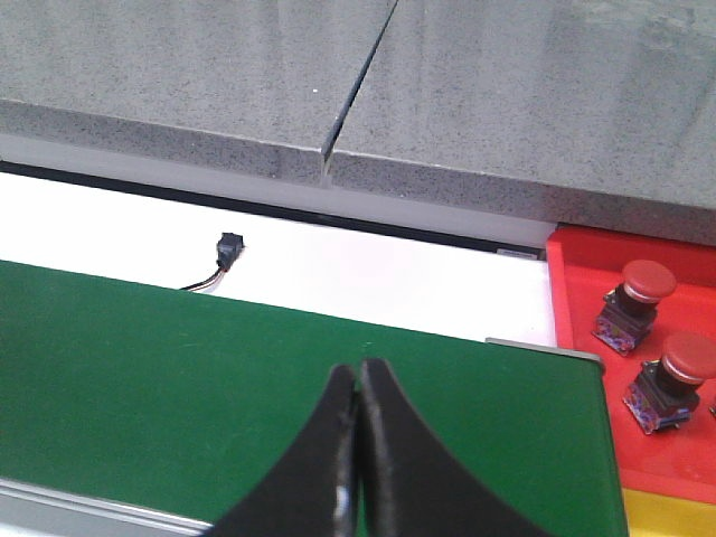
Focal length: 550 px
Image up/down needed from the gripper's centerline for the red tray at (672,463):
Down.
end effector lateral offset to the red button at (650,279):
21.5 centimetres right.
the red tray approach depth from the fingertips:
21.5 centimetres.
gripper advance needed to reach the small black plug:
38.5 centimetres.
the small black plug lateral position vs fingertips:
12.2 centimetres left.
